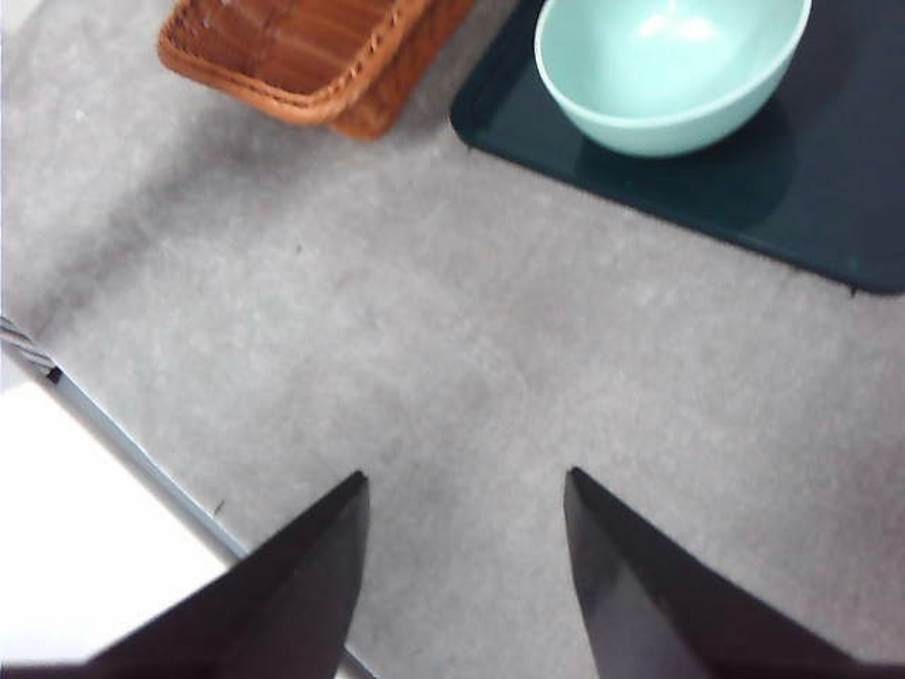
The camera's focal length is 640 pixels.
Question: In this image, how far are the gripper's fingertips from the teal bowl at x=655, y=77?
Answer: Around 29.8 centimetres.

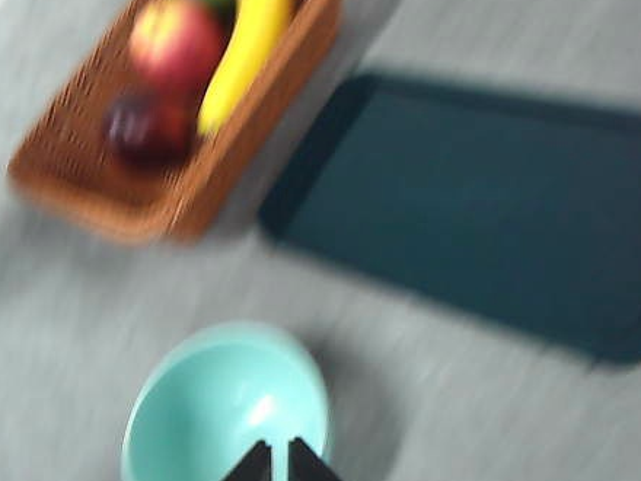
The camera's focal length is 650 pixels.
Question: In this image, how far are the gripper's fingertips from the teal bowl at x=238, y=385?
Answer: Around 26.4 centimetres.

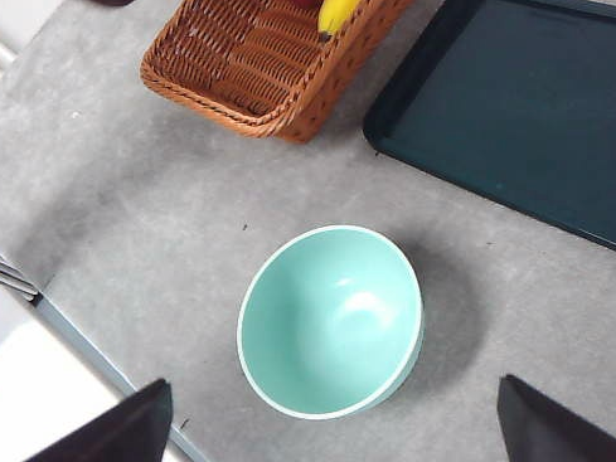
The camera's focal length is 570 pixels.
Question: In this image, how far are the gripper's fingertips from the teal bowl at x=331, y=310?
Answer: Around 25.7 centimetres.

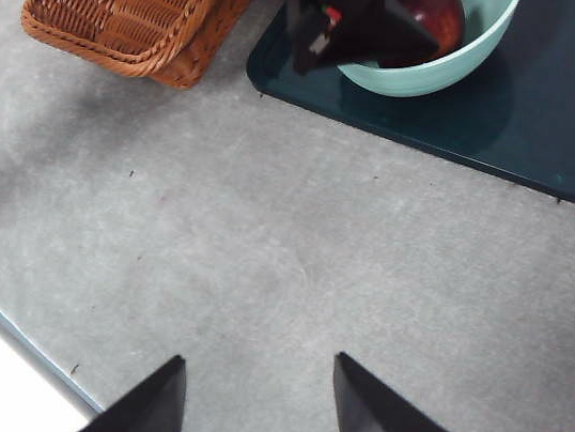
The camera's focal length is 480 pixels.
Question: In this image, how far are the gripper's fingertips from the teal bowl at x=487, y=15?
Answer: Around 28.3 centimetres.

